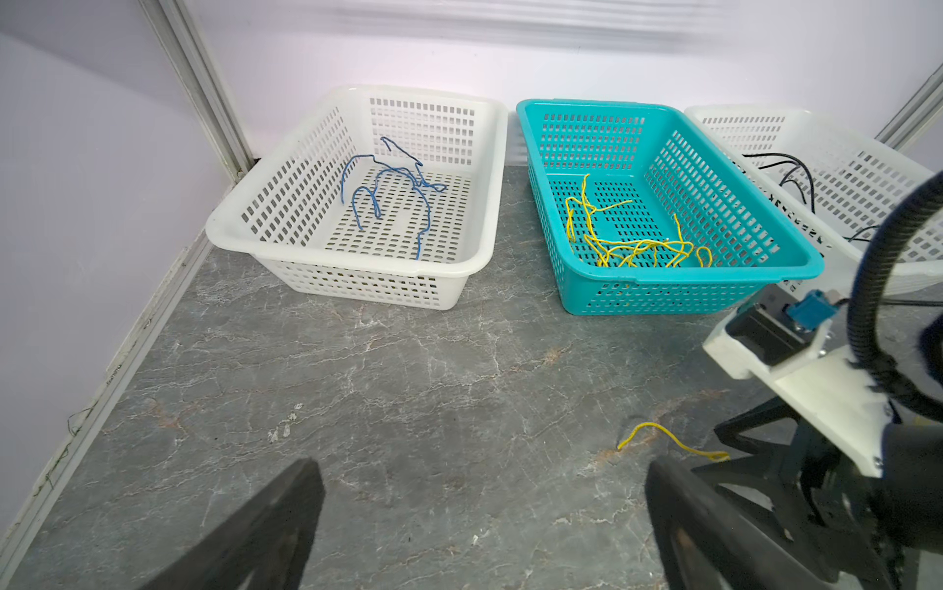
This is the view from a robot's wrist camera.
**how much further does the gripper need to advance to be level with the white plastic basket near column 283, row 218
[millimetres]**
317 millimetres

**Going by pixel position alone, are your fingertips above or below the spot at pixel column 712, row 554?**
Above

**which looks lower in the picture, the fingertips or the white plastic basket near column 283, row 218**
The fingertips

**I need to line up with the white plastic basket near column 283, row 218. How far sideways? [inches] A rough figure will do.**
Left: 9 inches

